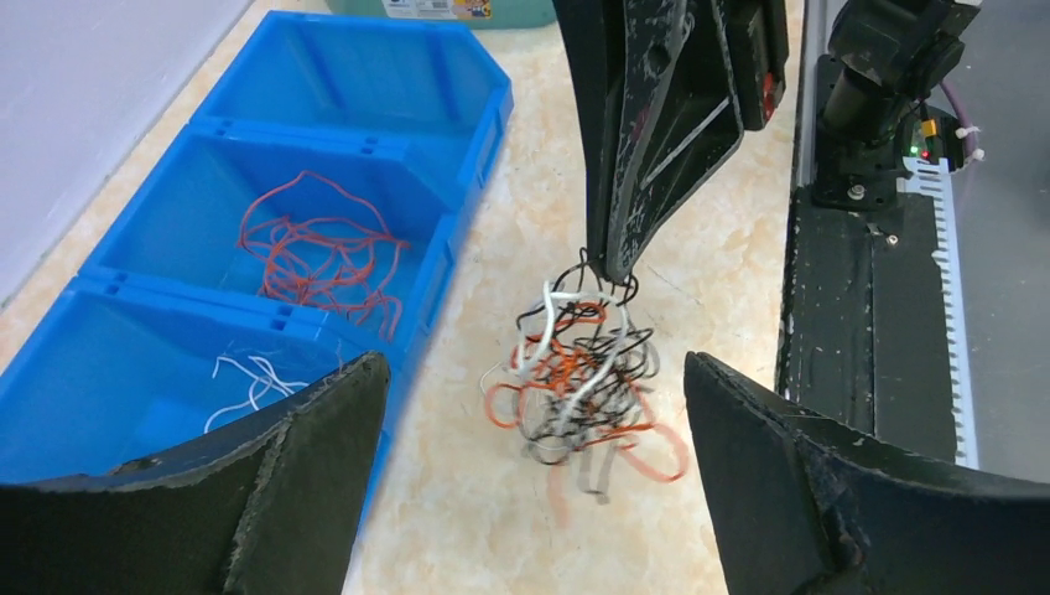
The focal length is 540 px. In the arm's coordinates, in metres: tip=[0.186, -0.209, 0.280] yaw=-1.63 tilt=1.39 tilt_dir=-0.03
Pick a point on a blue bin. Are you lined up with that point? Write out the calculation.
Blue bin: pixel (110, 391)
Where the gripper would land if lowered vertically: (589, 511)
Error right in the picture ~ -0.359 m
Error up in the picture ~ 0.081 m
Picture right, in the arm's axes = (cos(yaw), sin(yaw)) = (cos(-1.63), sin(-1.63)) = (-0.059, -0.998)
Picture up, in the arm's axes = (-sin(yaw), cos(yaw)) = (0.998, -0.059)
Move = error right * picture right + error up * picture up = -0.359 * (-0.059, -0.998) + 0.081 * (0.998, -0.059) = (0.102, 0.354) m
New position = tip + move = (0.186, -0.209) + (0.102, 0.354) = (0.288, 0.145) m
Length of the move = sqrt(0.102**2 + 0.354**2) = 0.368 m
Lined up (within 0.02 m)? 0.368 >= 0.02, so no
